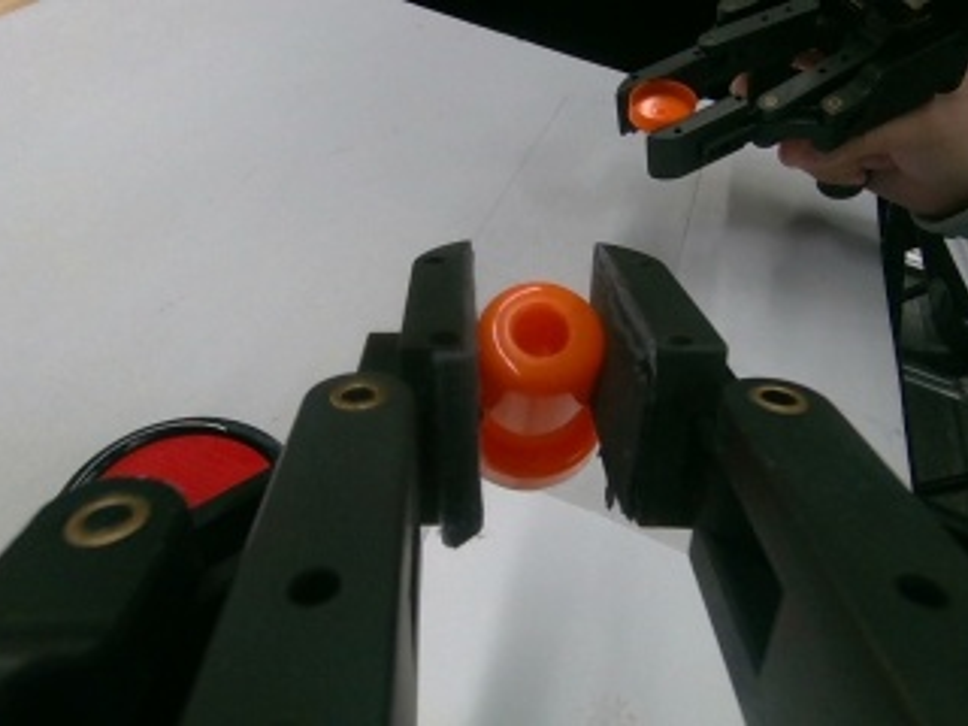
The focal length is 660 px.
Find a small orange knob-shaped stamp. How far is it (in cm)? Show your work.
Location: (536, 325)
Edges: (541, 282), (541, 485)
Apparent size = 485 - 282 = 203 px
Physical size ≈ 3.2 cm
Distance = focal length * physical size / apparent size = 660 * 3.2 / 203 = 10.4 cm
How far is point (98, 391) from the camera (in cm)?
21.4
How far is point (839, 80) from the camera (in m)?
0.246
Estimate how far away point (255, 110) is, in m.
0.339
